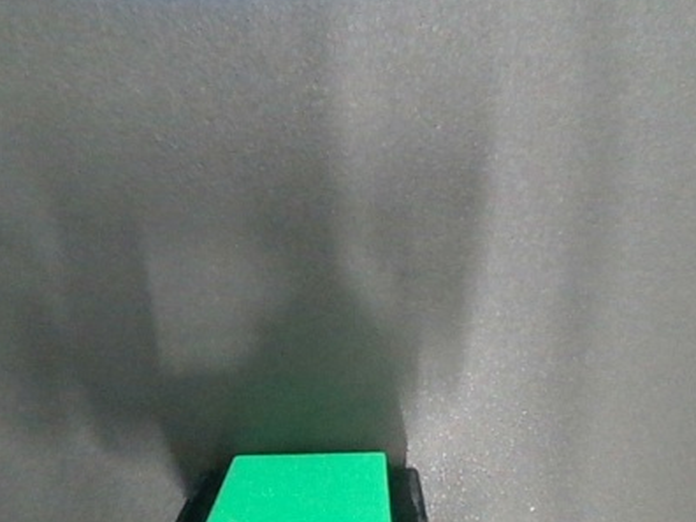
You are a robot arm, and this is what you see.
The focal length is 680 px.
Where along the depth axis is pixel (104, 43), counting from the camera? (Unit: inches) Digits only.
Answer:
5.1
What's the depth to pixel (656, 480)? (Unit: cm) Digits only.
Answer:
16.8
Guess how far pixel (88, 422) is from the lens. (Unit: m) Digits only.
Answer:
0.153
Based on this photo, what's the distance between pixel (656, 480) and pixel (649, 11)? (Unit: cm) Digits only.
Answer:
11.1
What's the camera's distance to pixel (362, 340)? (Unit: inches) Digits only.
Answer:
6.0
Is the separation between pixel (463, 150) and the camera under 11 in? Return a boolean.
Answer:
true
